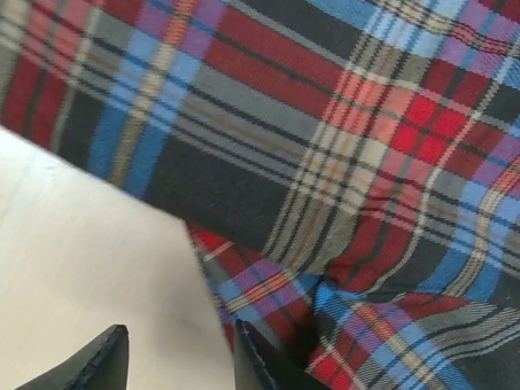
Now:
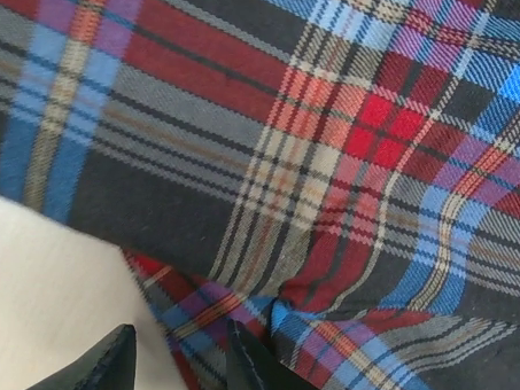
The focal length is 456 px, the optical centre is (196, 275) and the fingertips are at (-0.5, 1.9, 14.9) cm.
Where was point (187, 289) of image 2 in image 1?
[242, 265]
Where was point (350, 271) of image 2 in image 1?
[391, 254]
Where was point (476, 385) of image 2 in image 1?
[510, 377]
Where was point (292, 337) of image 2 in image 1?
[333, 317]
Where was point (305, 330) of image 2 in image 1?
[347, 312]
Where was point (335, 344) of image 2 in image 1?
[374, 327]
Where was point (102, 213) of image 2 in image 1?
[174, 191]
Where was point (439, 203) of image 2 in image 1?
[477, 198]
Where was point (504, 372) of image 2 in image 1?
out of view
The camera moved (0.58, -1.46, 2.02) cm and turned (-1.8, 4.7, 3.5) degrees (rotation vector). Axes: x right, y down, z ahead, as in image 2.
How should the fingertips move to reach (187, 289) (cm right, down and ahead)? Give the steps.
Match in image 1: (242, 265)
Lens distortion: small
Without the rotation = (242, 265) rotated by (1.8, -4.7, -3.5) degrees = (203, 249)
Shift in y = 249 - 289 = -40 px
Pixels from centre = 249 - 275 = -26 px
Depth = (focal length * move down - pixels from centre * move ahead) / shift = (456 * (-1.46) - (-26) * 2.02) / (-40) = (-665.76 - (-52.52)) / (-40) = -613.24 / (-40) = 15.3 cm
Right of the camera = (x - centre x) * depth / focal length = (187 - 196) * 15.3 / 456 = -0.3 cm
Down from the camera = (y - centre y) * depth / focal length = (289 - 275) * 15.3 / 456 = 0.5 cm
From the fingertips = (right, down, depth) - fingertips = (-0.3, 0.5, 15.3) - (-0.5, 1.9, 14.9) = (0.2, -1.4, 0.4) cm
Between the fingers? maybe
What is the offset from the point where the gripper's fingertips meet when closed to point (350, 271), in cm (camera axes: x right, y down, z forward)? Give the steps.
Match in image 1: (391, 254)
Lens distortion: small
Without the rotation = (391, 254) rotated by (1.8, -4.7, -3.5) degrees = (347, 230)
Shift in y = 230 - 271 = -41 px
Pixels from centre = 230 - 275 = -45 px
Depth = (focal length * move down - pixels from centre * move ahead) / shift = (456 * (-1.46) - (-45) * 2.02) / (-41) = (-665.76 - (-90.9)) / (-41) = -574.86 / (-41) = 14.0 cm
Right of the camera = (x - centre x) * depth / focal length = (350 - 196) * 14.0 / 456 = 4.7 cm
Down from the camera = (y - centre y) * depth / focal length = (271 - 275) * 14.0 / 456 = -0.1 cm
From the fingertips = (right, down, depth) - fingertips = (4.7, -0.1, 14.0) - (-0.5, 1.9, 14.9) = (5.2, -2.0, -0.9) cm
Between the fingers? no
